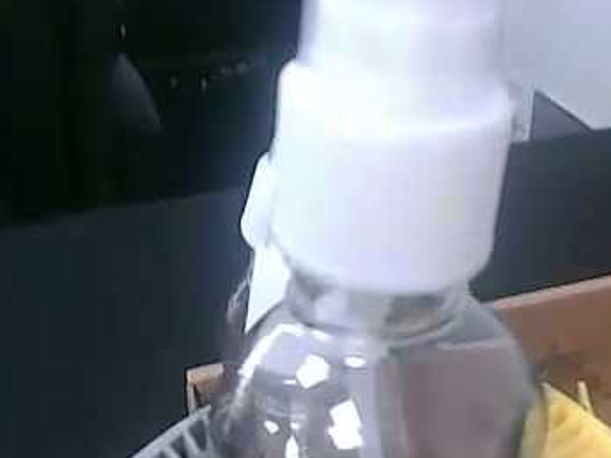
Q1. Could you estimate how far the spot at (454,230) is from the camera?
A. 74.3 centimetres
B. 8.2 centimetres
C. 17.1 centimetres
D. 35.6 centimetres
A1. B.

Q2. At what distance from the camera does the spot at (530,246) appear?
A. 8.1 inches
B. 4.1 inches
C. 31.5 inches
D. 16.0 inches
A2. D.

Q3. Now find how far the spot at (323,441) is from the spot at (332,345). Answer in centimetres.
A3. 1.1 centimetres

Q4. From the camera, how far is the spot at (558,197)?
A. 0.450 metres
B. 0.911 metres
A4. A.

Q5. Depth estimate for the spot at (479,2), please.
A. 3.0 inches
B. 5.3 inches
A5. A.

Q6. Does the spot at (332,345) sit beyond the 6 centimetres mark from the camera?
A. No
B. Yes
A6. B.

